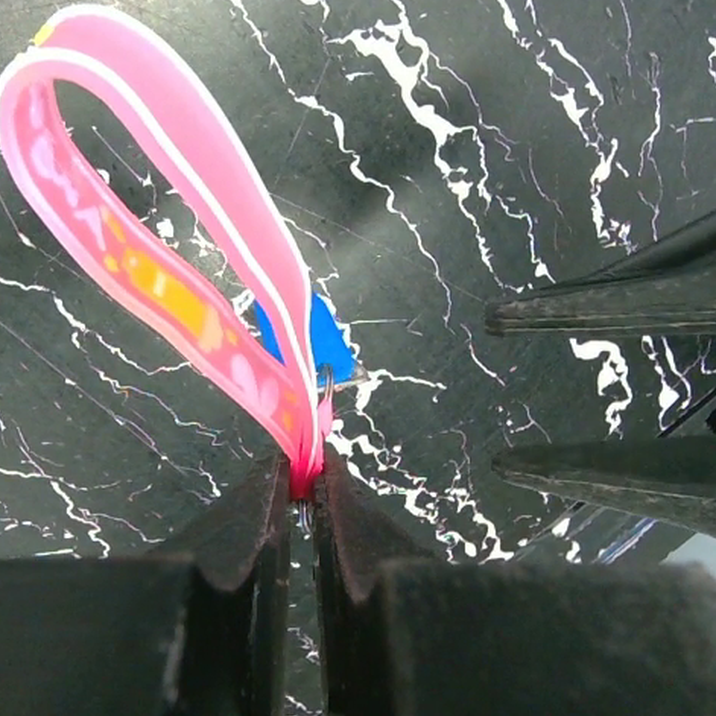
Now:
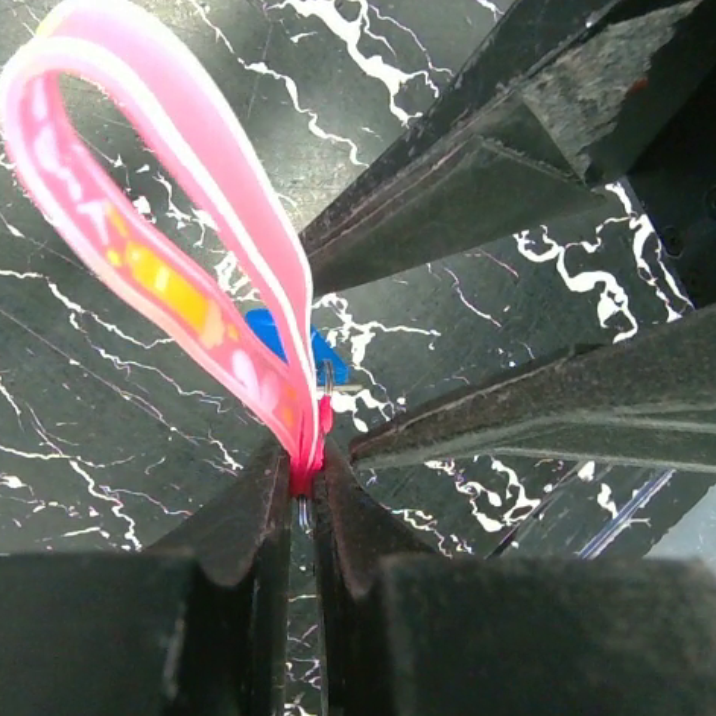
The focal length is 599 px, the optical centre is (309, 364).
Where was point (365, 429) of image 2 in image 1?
[357, 473]
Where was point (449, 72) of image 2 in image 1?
[498, 131]
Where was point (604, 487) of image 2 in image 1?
[574, 544]
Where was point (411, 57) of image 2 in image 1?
[463, 110]
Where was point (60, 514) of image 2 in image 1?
[32, 534]
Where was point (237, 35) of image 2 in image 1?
[292, 65]
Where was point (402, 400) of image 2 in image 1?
[397, 448]
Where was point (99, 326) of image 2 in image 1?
[102, 347]
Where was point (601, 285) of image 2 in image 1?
[605, 354]
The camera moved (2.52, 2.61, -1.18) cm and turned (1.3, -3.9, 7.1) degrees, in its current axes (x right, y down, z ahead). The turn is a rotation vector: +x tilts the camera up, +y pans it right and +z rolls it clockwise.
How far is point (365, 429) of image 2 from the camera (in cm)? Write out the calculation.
Same point in image 1: (357, 473)
Lens distortion: small
Corrected for the turn = (357, 473) rotated by (-1.3, 3.9, -7.1) degrees = (413, 479)
Disparity in y = 479 − 429 = 50 px
Pixels from centre = 479 − 364 = 115 px
Depth = (focal length × move down − pixels from centre × move ahead) ÷ disparity = (599 × 2.61 − 115 × (-1.18)) ÷ 50 = (1563.39 − (-135.7)) ÷ 50 = 1699.09 ÷ 50 = 34.0 cm
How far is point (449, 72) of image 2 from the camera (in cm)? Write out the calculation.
Same point in image 1: (498, 131)
Lens distortion: small
Corrected for the turn = (498, 131) rotated by (-1.3, 3.9, -7.1) degrees = (512, 117)
Disparity in x = 512 − 449 = 63 px
Pixels from centre = 512 − 309 = 203 px
Depth = (focal length × move right − pixels from centre × move ahead) ÷ disparity = (599 × 2.52 − 203 × (-1.18)) ÷ 63 = (1509.48 − (-239.54)) ÷ 63 = 1749.02 ÷ 63 = 27.8 cm
